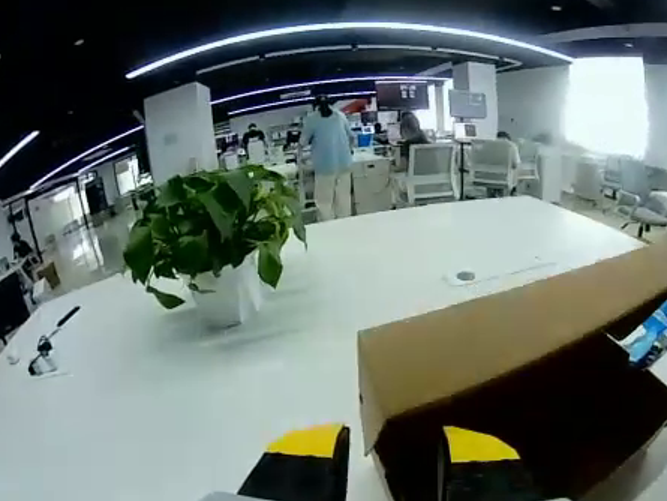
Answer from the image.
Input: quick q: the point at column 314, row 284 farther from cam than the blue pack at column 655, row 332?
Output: Yes.
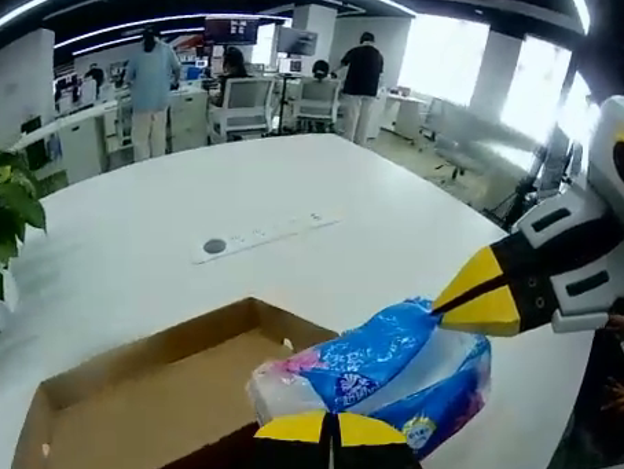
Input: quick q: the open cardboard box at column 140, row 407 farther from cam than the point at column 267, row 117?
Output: No.
